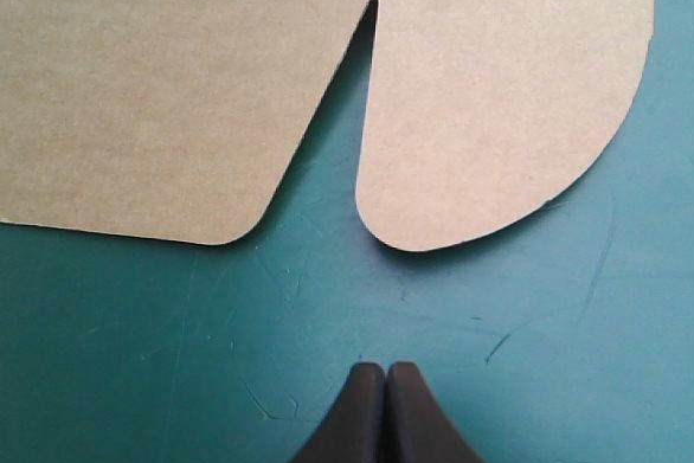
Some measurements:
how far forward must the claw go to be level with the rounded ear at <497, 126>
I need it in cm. Around 10 centimeters.
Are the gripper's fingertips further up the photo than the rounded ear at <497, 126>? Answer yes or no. No.
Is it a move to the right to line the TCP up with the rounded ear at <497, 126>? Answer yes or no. Yes.
